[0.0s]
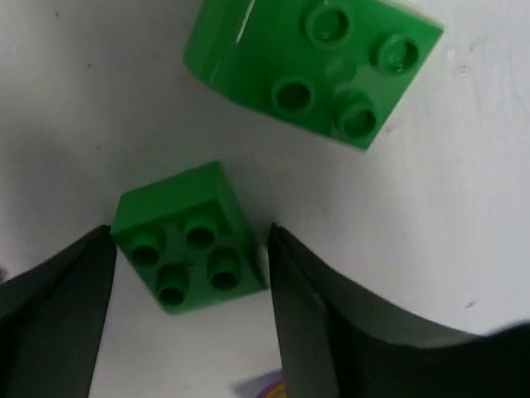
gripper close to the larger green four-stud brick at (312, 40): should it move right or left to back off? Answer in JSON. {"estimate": "left"}
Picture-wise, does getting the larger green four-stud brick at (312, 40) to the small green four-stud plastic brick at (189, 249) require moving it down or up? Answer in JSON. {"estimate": "down"}
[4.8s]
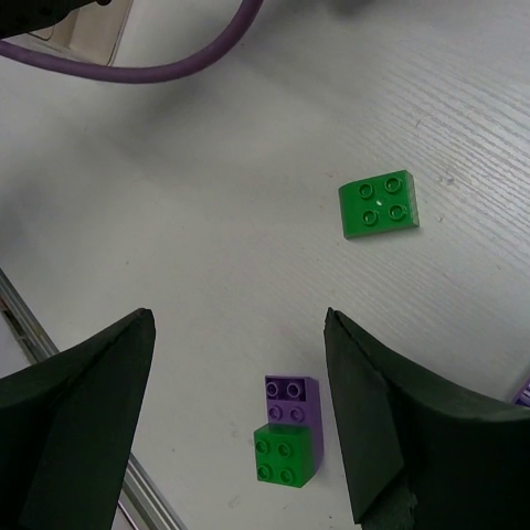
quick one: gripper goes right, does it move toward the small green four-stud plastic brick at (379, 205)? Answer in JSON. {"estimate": true}
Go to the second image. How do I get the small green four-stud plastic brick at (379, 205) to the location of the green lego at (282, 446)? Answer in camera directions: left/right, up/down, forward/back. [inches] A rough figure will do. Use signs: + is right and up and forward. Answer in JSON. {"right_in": -2, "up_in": -6, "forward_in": 1}
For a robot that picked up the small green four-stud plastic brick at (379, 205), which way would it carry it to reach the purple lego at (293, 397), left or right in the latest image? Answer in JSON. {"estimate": "left"}
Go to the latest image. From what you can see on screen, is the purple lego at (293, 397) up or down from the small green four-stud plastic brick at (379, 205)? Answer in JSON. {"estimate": "down"}
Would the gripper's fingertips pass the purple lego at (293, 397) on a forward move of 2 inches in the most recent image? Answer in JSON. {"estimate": true}
